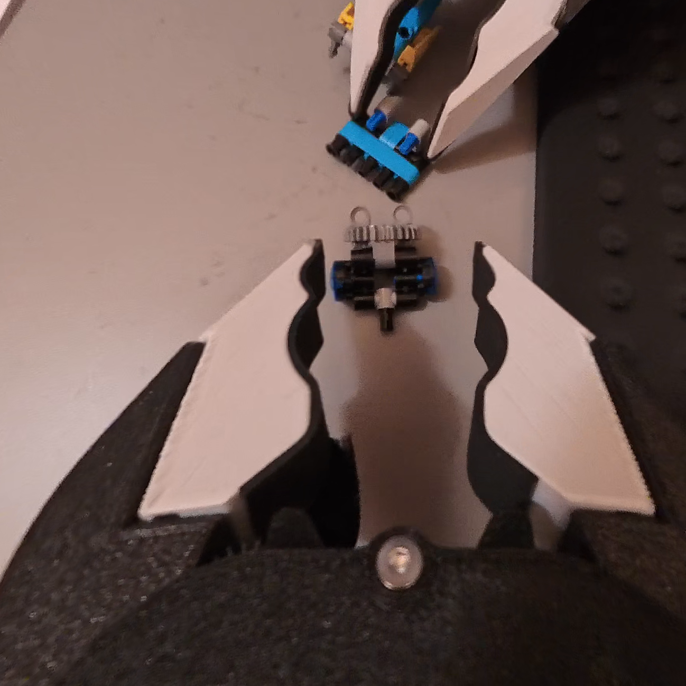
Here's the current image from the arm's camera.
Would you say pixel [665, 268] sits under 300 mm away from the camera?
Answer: yes
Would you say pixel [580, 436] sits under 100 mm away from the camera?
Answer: yes
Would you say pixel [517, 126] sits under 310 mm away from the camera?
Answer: yes
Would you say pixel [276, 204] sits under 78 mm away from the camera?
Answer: no
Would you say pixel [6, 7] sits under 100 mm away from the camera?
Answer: no
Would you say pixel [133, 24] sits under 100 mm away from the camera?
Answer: no
